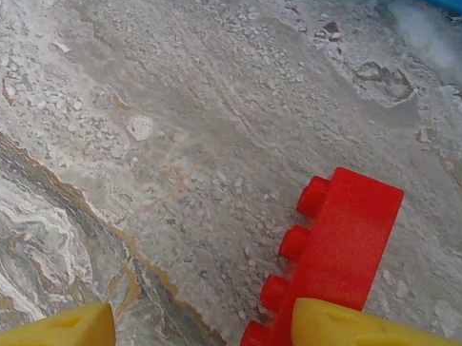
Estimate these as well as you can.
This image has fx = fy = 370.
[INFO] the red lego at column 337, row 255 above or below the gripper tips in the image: above
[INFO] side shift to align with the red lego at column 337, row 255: 3.6 centimeters to the right
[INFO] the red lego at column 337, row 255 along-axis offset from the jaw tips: 1.2 centimeters
